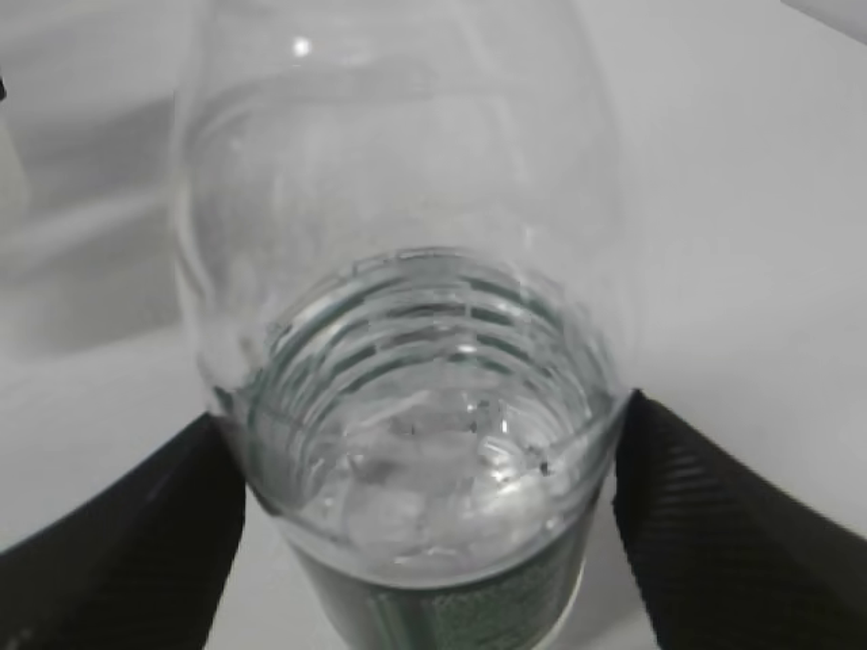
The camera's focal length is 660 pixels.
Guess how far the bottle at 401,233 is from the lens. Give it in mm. The range from the camera to the bottle at 401,233 is 257 mm.
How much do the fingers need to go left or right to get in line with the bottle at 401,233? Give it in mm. The left/right gap between the gripper fingers and the bottle at 401,233 measures 8 mm to the left.
